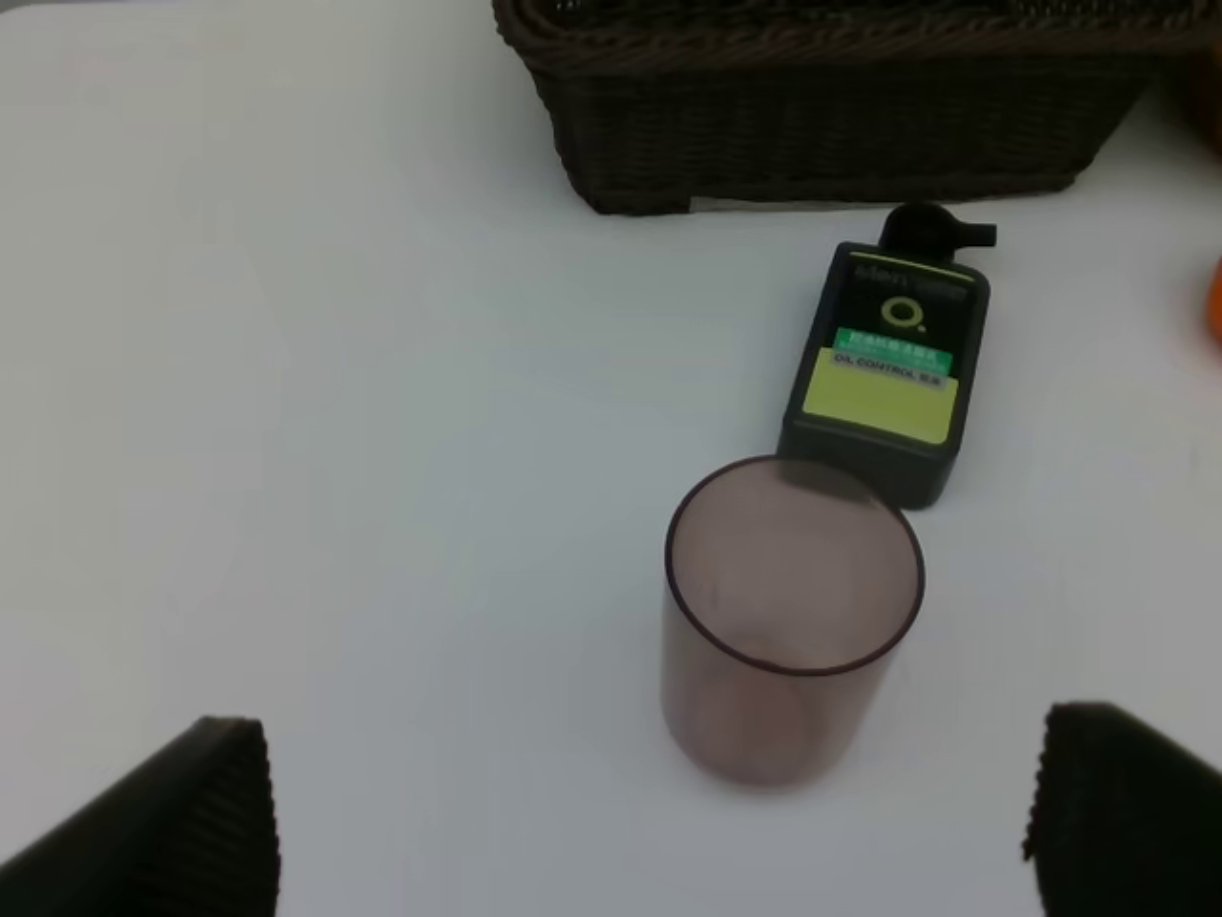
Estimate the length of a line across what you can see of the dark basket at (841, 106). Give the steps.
Physical size: about 24.8 cm
Opposite edges: (545, 107), (1131, 107)
Size in the image = 1131 - 545 = 586 px
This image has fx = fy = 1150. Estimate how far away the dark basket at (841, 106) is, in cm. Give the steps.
Distance from the camera = focal length * physical size / size in the image = 1150 * 24.8 / 586 = 48.7 cm
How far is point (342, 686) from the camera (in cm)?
39.6
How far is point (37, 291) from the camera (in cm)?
50.0
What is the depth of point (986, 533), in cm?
43.8
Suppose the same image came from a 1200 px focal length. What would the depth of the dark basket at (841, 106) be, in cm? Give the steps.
Distance from the camera = focal length * physical size / size in the image = 1200 * 24.8 / 586 = 50.8 cm
